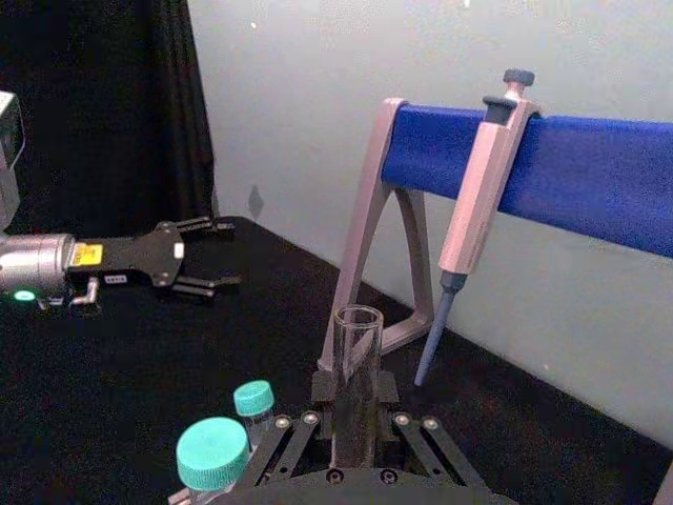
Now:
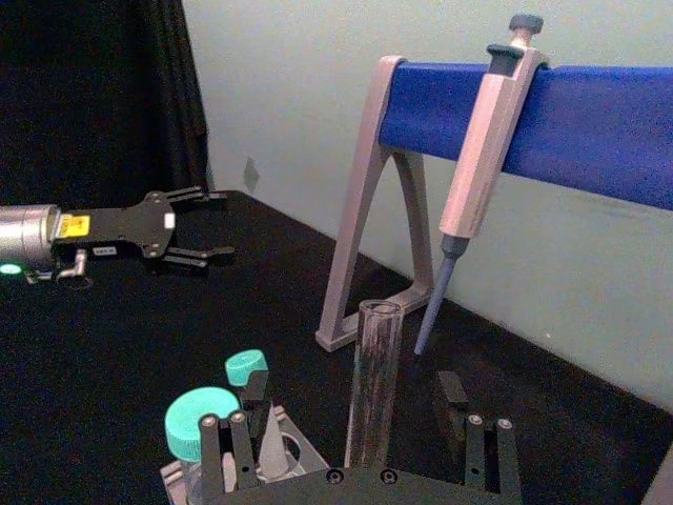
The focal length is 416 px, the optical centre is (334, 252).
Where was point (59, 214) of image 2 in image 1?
[73, 242]
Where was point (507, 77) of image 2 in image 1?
[501, 126]
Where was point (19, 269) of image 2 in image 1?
[33, 296]
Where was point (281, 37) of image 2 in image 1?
[288, 73]
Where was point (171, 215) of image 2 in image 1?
[181, 244]
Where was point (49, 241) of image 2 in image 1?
[64, 269]
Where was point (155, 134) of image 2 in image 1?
[163, 161]
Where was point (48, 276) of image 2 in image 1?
[59, 302]
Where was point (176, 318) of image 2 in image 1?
[181, 344]
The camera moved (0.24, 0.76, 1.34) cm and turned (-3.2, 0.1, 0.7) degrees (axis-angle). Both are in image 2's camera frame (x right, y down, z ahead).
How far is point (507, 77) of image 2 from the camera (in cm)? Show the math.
In image 1: (501, 126)
Lens distortion: small
With the camera's turn undone = (501, 126) rotated by (3.2, -0.1, -0.7) degrees = (502, 98)
Disparity in y = 98 − 77 = 21 px
Pixels from centre = 98 − 252 = -154 px
Depth = (focal length × move down − pixels from centre × move ahead) / disparity = (416 × 0.76 − (-154) × 1.34) / 21 = (316.16 − (-206.36)) / 21 = 522.52 / 21 = 24.9 cm
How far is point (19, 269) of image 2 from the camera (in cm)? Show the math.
In image 1: (33, 296)
Lens distortion: small
With the camera's turn undone = (33, 296) rotated by (3.2, -0.1, -0.7) degrees = (34, 276)
Disparity in x = 34 − 19 = 15 px
Pixels from centre = 34 − 334 = -300 px
Depth = (focal length × move right − pixels from centre × move ahead) / disparity = (416 × 0.24 − (-300) × 1.34) / 15 = (99.84 − (-402)) / 15 = 501.84 / 15 = 33.5 cm
